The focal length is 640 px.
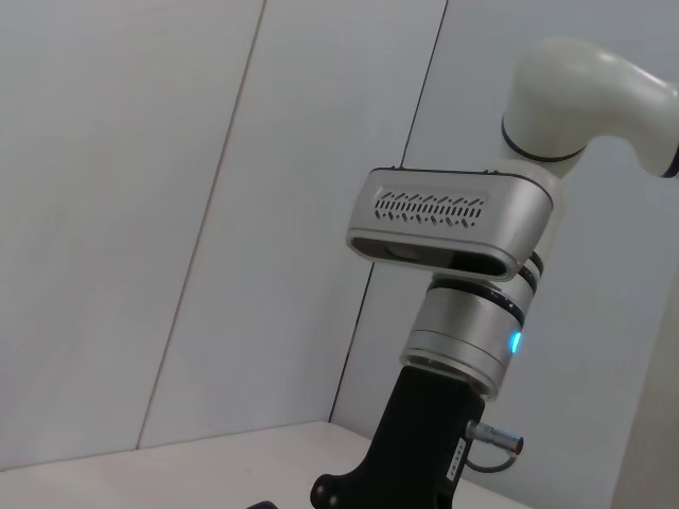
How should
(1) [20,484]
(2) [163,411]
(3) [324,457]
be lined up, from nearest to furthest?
(1) [20,484]
(2) [163,411]
(3) [324,457]

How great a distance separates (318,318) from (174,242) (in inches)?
12.45

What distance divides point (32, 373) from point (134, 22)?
27.7 cm

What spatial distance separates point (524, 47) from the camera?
2.978 ft

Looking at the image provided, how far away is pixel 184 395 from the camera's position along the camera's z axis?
0.660 m

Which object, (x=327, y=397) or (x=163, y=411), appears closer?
(x=163, y=411)

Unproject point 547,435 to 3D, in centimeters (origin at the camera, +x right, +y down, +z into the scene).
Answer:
(27.7, 22.9, 83.6)

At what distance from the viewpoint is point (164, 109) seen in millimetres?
537

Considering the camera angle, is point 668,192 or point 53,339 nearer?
point 53,339

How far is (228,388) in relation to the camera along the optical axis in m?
0.725

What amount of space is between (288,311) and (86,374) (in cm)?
29.4

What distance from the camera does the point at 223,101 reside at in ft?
1.953

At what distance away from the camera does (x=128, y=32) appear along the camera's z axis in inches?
19.24

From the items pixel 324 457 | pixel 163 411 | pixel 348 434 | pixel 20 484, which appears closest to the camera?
pixel 20 484

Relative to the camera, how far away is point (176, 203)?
0.579 m

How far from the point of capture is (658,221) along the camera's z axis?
0.817 meters

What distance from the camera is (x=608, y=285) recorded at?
2.725ft

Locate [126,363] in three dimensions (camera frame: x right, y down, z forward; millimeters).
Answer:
(-183, 94, 578)

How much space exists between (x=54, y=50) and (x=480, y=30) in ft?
2.160

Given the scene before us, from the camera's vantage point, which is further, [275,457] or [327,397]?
[327,397]

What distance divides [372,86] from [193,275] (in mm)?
362

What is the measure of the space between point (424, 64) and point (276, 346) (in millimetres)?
460

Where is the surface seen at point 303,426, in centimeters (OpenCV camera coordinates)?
(-3.9, 23.1, 88.0)
